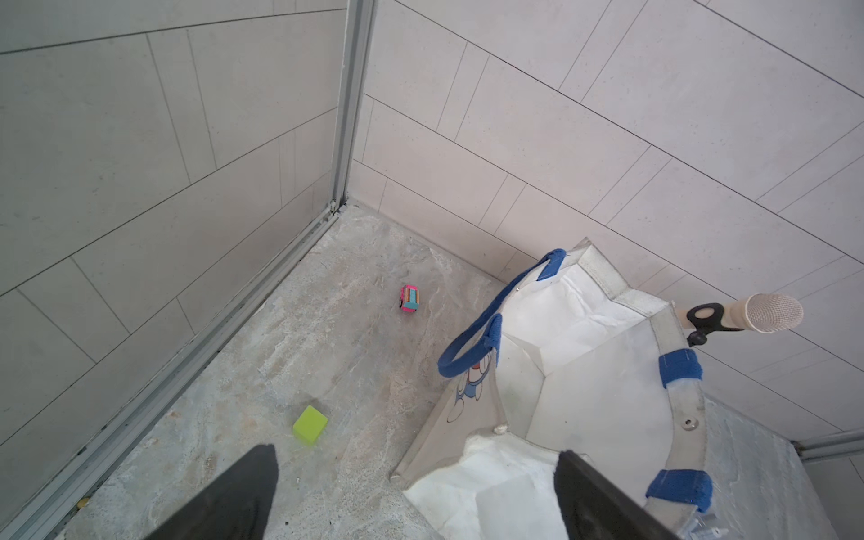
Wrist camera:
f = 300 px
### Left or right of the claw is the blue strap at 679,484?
For the blue strap at 679,484, it's right.

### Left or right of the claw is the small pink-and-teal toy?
For the small pink-and-teal toy, it's left.

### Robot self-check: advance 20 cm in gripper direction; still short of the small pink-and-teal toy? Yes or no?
Yes.

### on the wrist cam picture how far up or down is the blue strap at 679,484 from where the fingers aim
Nudge it 17.7 cm down.

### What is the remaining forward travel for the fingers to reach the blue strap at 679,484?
About 9.2 cm along the axis.

